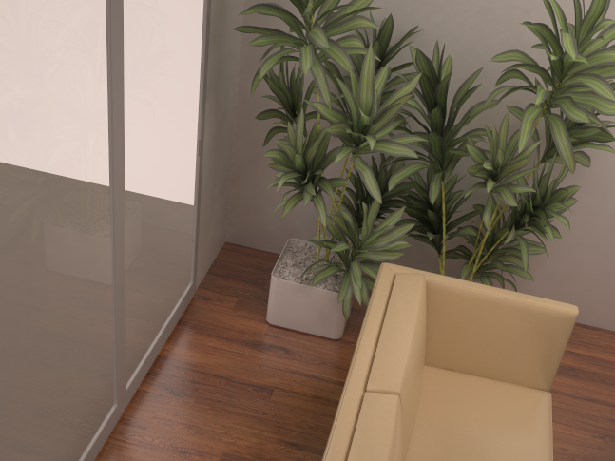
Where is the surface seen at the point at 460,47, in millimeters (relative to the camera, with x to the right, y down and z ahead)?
(756, -901, 4271)

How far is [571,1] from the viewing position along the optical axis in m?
4.05

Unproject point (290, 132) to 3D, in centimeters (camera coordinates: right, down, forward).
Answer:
(-8, -44, 388)

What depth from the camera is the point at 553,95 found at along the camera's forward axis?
362 centimetres

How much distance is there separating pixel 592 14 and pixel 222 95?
1860 mm

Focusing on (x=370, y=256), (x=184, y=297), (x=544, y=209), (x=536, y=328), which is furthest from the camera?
(x=184, y=297)

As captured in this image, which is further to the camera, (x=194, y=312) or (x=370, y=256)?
(x=194, y=312)

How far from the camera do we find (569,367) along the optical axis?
4.51 m

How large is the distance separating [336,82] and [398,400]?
6.33ft

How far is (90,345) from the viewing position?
10.5 ft

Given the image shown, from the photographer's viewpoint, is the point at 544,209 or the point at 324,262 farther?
the point at 324,262

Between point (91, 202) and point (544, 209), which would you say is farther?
point (544, 209)

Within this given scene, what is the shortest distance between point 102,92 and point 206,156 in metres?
1.49

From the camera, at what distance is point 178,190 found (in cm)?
393

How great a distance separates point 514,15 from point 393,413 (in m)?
2.22

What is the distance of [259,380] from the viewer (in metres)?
4.11

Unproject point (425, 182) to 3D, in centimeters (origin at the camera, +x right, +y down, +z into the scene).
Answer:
(65, -26, 466)

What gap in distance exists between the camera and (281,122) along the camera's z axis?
159 inches

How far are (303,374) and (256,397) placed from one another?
312mm

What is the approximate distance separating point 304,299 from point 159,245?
907 millimetres

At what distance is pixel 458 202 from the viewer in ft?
14.3

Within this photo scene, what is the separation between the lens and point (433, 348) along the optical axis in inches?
147

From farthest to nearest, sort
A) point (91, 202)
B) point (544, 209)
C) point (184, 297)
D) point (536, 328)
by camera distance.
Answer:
point (184, 297) > point (544, 209) > point (536, 328) > point (91, 202)
